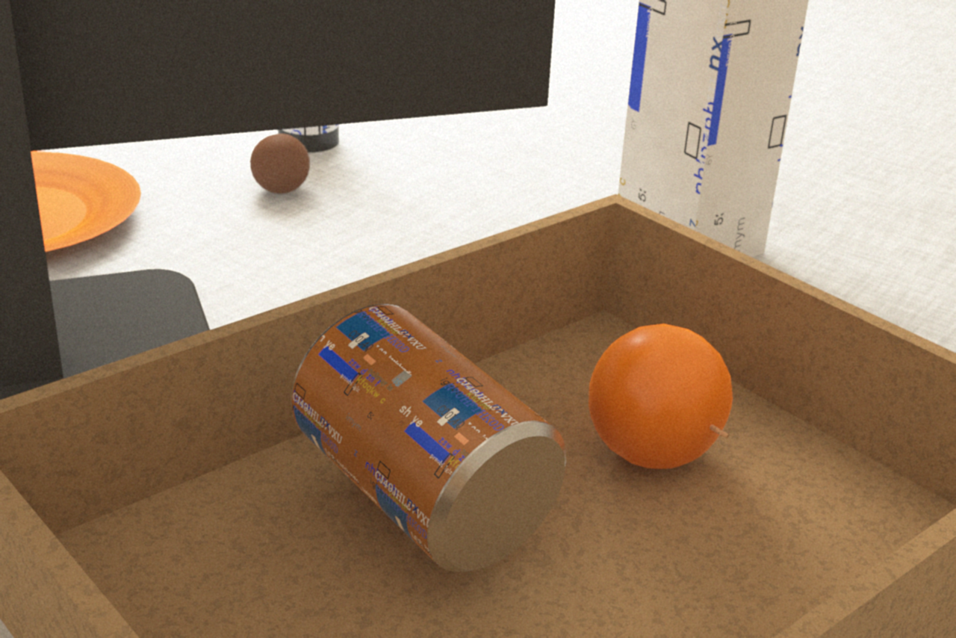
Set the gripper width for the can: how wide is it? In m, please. Close to 0.07m.
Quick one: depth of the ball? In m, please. Looks like 0.87m.
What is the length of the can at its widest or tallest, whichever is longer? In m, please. Somewhere around 0.13m.
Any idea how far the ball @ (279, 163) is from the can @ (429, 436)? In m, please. Roughly 0.42m.
